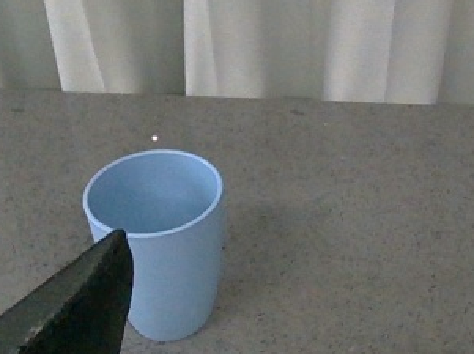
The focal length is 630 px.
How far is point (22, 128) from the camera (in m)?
0.61
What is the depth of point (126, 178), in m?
0.40
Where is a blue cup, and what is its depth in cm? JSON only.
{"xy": [164, 195], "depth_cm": 41.6}
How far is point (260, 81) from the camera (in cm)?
67.7
